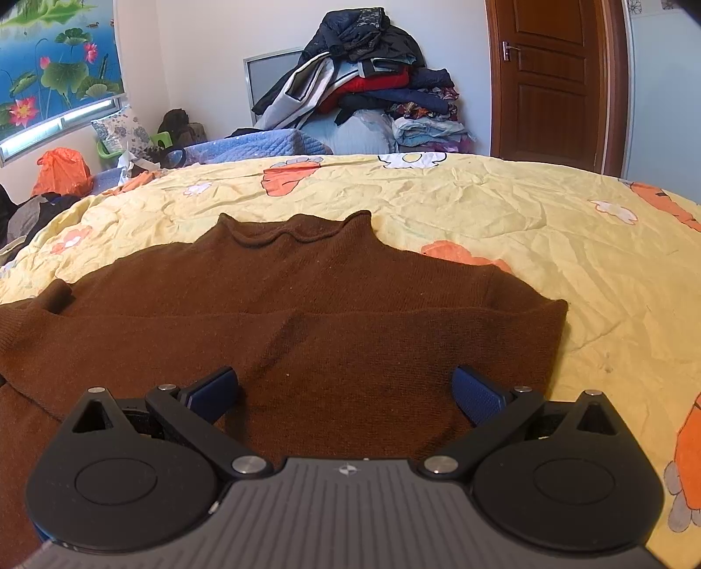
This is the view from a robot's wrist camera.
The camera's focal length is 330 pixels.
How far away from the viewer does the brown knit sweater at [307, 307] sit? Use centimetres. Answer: around 20.2 centimeters
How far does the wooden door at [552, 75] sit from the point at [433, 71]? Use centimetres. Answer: around 87.3 centimeters
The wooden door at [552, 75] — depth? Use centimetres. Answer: around 149.9 centimeters
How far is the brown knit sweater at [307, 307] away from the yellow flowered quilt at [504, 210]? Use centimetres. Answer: around 22.1 centimeters
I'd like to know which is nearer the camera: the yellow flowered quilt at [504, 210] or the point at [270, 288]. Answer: the point at [270, 288]
